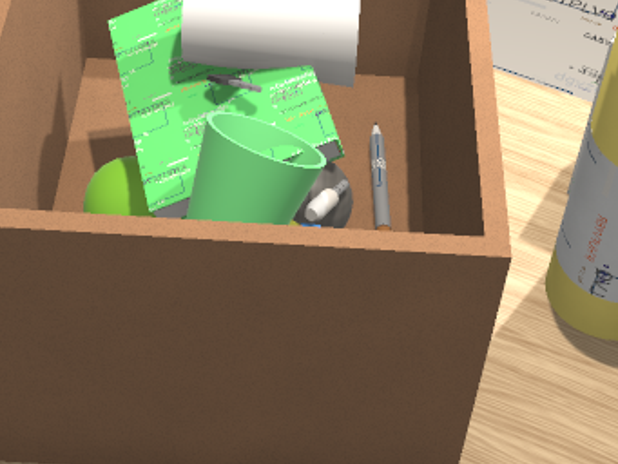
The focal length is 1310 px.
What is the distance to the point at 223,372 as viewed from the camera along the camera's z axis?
29.32 inches

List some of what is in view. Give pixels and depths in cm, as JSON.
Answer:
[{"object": "cup", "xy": [251, 174], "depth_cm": 75.8}]

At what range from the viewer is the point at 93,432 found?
794mm

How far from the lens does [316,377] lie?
0.746 m

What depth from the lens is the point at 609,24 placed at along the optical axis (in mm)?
2310

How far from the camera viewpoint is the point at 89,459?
0.816m

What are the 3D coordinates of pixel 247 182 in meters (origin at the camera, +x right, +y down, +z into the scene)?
(-0.036, -0.029, 0.760)

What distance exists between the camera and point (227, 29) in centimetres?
84.7

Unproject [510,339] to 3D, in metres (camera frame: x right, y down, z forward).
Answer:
(0.140, 0.075, 0.909)

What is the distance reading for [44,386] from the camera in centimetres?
76.1

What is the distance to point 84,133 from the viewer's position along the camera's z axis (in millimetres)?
1020
